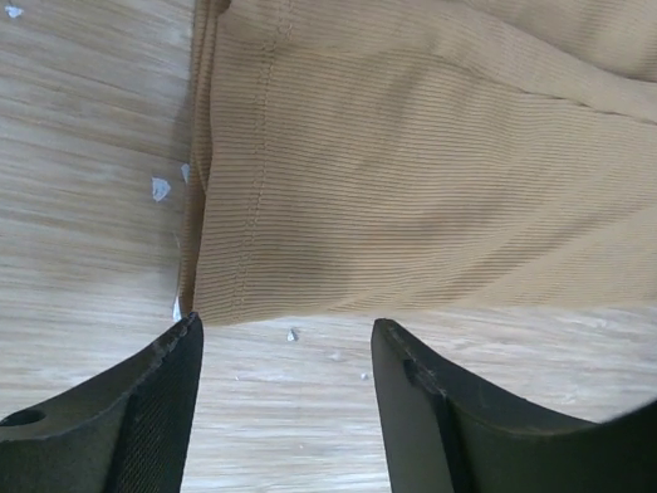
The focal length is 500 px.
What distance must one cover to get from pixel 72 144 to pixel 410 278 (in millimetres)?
134

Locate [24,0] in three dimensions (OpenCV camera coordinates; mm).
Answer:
(-79, -64, 125)

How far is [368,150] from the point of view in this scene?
0.594ft

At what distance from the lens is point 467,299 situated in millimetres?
230

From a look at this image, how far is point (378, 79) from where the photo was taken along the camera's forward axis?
17.2 cm

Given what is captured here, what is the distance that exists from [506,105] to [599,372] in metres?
0.191

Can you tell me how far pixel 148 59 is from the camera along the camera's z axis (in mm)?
142

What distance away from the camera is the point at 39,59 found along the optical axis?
5.16 inches

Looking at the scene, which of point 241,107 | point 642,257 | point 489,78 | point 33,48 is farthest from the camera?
point 642,257

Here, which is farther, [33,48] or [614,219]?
[614,219]

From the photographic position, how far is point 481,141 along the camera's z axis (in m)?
0.199

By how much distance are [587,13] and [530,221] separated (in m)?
0.085

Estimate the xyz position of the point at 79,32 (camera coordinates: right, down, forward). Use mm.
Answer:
(-68, -59, 133)

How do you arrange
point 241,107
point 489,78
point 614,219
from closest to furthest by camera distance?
point 241,107 < point 489,78 < point 614,219

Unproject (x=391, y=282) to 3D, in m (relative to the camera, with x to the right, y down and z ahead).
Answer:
(0.025, 0.014, 0.199)

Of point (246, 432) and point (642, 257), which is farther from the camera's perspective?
point (642, 257)

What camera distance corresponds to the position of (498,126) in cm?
19.9

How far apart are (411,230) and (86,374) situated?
0.134m

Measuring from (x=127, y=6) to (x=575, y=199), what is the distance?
202mm

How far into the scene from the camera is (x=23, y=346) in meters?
0.155

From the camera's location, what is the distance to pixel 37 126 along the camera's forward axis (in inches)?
5.36

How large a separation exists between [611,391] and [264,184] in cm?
27.1

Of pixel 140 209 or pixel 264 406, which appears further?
pixel 264 406
